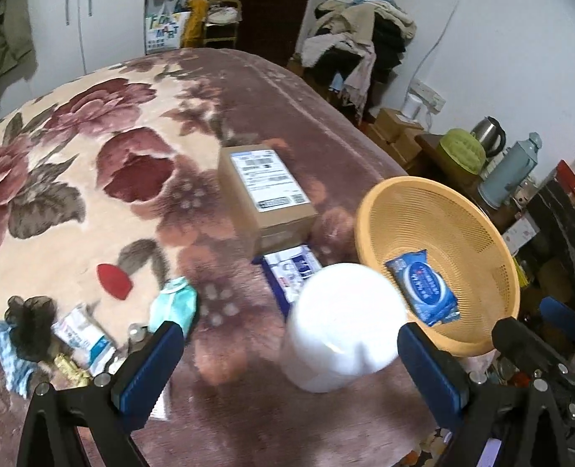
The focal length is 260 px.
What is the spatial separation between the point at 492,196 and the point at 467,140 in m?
0.302

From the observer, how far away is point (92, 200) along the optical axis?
348 mm

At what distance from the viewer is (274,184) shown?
35.4 centimetres

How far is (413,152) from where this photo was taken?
4.106 ft

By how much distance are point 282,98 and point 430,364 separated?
2.236ft

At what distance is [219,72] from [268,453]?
880mm

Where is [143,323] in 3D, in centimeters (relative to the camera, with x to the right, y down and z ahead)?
(-18.3, 11.0, 27.5)

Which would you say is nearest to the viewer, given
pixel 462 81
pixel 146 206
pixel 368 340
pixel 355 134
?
pixel 368 340

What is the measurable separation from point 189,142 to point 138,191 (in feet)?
0.500

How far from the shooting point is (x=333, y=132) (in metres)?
0.552

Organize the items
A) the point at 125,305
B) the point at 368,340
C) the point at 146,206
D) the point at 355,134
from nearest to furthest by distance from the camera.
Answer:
the point at 368,340
the point at 125,305
the point at 146,206
the point at 355,134

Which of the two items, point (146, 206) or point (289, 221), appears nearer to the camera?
point (289, 221)

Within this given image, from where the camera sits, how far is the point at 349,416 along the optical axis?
24.4cm

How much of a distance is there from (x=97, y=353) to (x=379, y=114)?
64.48 inches

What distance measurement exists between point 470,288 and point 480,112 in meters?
1.240

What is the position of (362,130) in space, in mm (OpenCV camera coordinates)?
(489, -688, 1555)

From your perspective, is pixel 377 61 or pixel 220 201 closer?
pixel 220 201

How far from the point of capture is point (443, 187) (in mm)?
363

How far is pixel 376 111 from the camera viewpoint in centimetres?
158.7

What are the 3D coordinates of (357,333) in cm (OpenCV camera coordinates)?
(5.2, 7.3, 17.6)

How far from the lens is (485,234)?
33.6 centimetres

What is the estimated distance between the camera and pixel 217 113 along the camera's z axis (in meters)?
0.533

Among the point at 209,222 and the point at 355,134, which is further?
the point at 355,134
